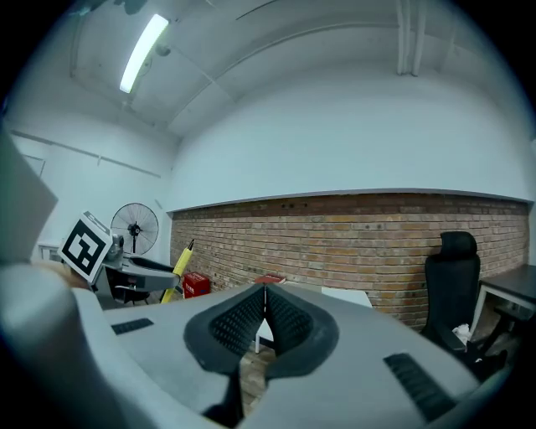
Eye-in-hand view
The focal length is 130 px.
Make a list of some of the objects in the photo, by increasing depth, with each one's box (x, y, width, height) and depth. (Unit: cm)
- yellow tube: [161, 248, 32, 55]; 19.5 cm
- red box: [183, 272, 27, 26]; 115.8 cm

